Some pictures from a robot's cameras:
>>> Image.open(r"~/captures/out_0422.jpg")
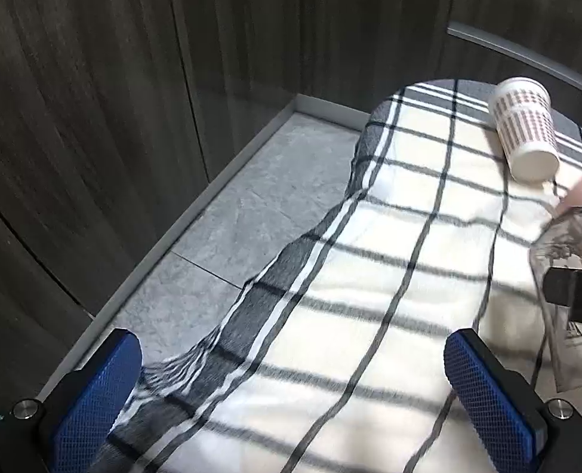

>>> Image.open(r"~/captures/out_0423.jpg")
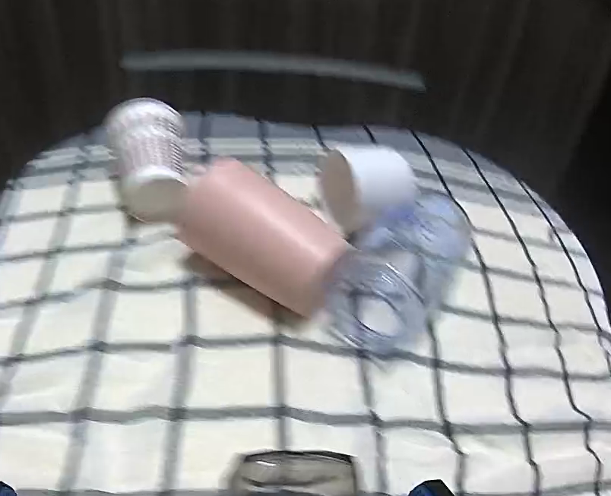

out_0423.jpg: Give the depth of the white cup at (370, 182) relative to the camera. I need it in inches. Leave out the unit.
14
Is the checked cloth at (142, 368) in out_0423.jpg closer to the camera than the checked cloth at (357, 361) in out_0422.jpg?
no
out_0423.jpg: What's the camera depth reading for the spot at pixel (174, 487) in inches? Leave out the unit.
9
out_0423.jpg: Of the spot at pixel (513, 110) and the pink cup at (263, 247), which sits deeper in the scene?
spot at pixel (513, 110)
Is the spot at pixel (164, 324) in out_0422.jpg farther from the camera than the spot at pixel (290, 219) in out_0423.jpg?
yes
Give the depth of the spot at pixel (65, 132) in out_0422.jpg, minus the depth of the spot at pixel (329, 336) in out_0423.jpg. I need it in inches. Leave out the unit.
5
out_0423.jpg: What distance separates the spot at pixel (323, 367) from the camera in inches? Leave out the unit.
12
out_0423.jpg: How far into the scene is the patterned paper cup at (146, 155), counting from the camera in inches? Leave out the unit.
14
